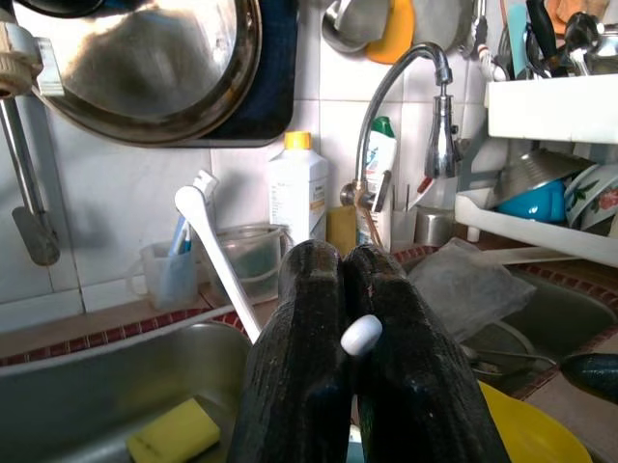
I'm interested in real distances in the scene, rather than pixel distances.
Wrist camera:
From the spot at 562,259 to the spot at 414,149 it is 34.2 centimeters.
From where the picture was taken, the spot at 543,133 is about 64.2 centimeters away.
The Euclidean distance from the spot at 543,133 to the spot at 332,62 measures 37.0 centimeters.
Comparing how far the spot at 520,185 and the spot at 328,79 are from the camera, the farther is the spot at 520,185.
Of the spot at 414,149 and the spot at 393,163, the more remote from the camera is the spot at 414,149.
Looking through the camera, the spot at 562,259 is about 68.8 centimeters away.
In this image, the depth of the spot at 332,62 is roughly 64.1 centimeters.
